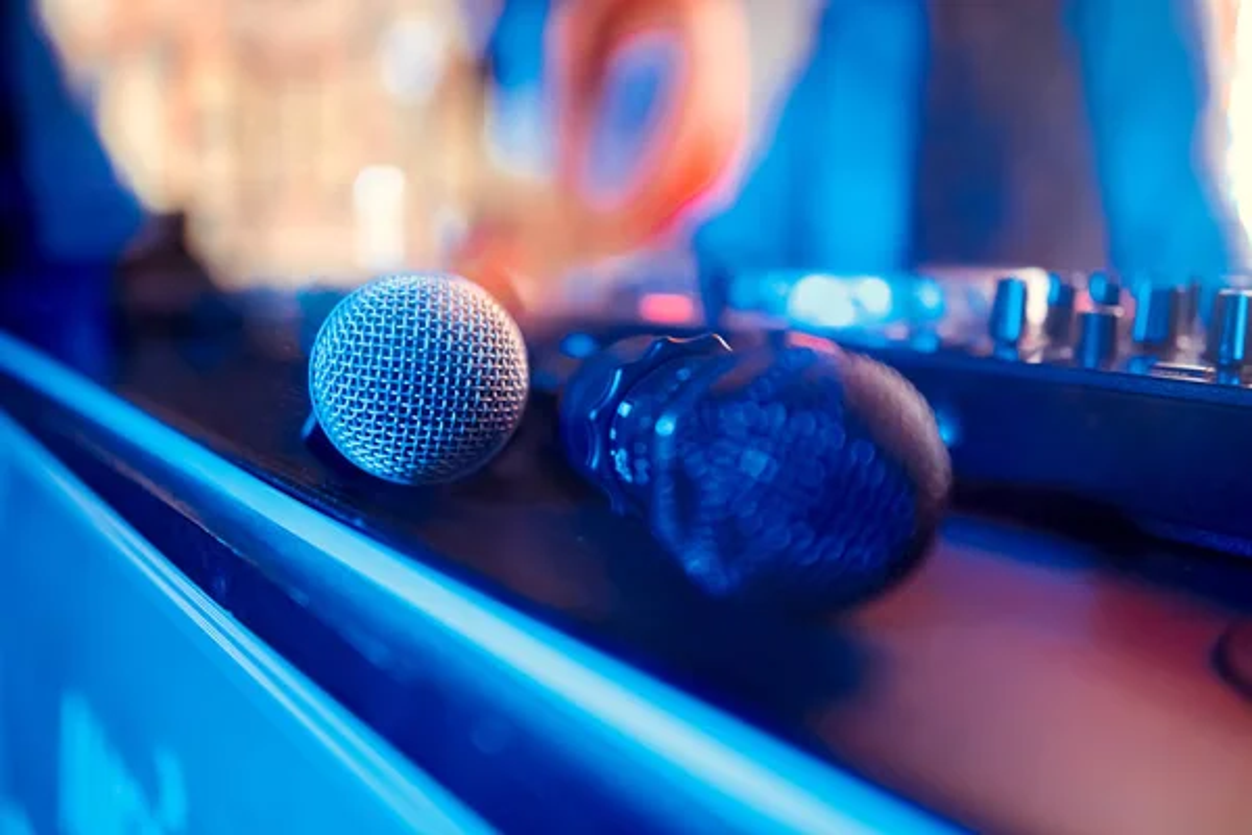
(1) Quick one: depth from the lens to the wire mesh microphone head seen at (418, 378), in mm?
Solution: 378 mm
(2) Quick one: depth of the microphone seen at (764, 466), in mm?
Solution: 299 mm
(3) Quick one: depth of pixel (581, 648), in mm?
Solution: 302 mm
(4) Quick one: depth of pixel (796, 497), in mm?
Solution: 298 mm
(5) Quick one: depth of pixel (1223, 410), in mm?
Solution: 358 mm
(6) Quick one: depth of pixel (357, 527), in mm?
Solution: 361 mm
